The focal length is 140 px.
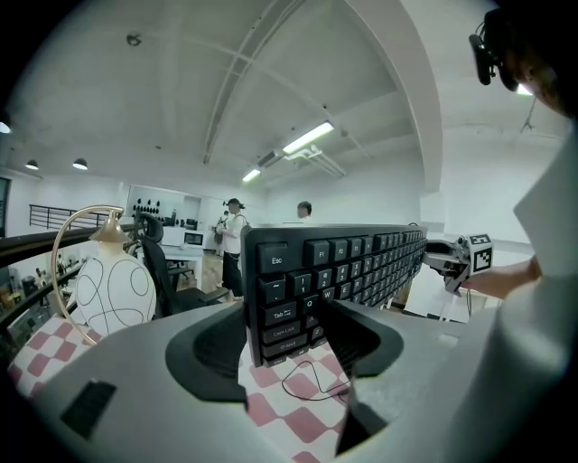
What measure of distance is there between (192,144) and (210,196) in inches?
85.97

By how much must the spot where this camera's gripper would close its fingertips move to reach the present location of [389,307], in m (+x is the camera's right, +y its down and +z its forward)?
(1.967, 1.399, 2.020)

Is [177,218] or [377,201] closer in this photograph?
[377,201]

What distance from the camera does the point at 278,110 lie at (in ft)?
7.309

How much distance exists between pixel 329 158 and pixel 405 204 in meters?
1.860

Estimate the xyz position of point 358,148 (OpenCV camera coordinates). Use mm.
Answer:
(1627, -1950, 2671)

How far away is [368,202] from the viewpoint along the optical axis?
110.74 inches

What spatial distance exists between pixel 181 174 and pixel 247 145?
3.225 m

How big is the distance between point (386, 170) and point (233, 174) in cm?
565.8

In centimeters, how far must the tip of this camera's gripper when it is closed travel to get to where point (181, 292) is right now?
153.7

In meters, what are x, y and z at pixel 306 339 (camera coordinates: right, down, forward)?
(0.015, 0.088, 0.097)

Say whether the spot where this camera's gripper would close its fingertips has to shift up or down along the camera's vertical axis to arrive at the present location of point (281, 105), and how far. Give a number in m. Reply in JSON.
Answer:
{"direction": "up", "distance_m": 2.514}

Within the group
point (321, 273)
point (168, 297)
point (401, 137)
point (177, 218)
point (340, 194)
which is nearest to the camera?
point (321, 273)

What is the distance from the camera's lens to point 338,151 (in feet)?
9.852

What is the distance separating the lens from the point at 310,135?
2.133 metres

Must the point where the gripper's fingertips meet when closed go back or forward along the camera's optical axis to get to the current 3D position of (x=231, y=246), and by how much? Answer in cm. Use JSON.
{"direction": "forward", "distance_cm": 200.9}

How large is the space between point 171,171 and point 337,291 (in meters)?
6.697

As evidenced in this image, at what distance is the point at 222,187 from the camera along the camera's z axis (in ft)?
17.968

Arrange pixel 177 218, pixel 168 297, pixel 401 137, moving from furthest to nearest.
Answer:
pixel 177 218
pixel 401 137
pixel 168 297

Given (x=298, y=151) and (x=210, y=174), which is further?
(x=210, y=174)

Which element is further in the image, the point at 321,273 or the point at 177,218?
the point at 177,218

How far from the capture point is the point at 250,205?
6.208 meters

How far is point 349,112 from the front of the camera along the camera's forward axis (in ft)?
6.100

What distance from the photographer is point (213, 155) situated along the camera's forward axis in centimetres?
428.4

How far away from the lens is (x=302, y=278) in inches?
3.48

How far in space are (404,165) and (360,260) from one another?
3.420 meters

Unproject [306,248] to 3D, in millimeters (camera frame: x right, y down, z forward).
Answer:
(12, 10, 90)
